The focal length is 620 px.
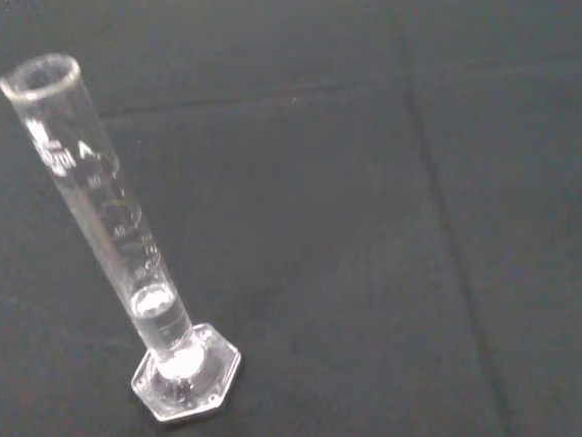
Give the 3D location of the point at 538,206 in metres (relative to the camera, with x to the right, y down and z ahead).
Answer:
(0.163, -0.008, 0.412)

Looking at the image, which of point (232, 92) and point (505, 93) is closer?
point (505, 93)

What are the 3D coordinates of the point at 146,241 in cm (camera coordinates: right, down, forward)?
(-6.5, 1.1, 27.8)

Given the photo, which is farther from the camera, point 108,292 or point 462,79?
point 462,79

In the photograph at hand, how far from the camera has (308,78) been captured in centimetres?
56.6

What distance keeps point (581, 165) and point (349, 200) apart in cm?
16.1

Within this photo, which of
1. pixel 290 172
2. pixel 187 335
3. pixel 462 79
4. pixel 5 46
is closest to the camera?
pixel 187 335

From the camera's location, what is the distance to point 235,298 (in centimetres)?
39.0

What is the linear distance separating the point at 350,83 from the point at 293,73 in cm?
5.8

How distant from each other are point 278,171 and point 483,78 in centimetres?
19.6

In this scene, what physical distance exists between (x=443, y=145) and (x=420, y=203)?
66 millimetres

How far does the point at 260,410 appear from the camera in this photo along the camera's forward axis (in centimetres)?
33.2

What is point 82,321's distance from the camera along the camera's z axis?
1.295 feet

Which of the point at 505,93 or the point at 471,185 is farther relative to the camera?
the point at 505,93

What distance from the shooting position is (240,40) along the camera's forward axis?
2.088 ft

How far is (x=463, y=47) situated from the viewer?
567 mm

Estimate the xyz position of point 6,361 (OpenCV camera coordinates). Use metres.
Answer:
(-0.173, 0.087, 0.381)

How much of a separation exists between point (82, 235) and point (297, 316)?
0.181 meters

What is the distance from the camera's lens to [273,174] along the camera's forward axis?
47.5 cm

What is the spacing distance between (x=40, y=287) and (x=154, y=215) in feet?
0.302

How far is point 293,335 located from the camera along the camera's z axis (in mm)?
364

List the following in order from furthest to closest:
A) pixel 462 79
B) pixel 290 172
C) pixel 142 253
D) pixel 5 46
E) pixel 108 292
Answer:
1. pixel 5 46
2. pixel 462 79
3. pixel 290 172
4. pixel 108 292
5. pixel 142 253

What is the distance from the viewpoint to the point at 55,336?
0.390 m
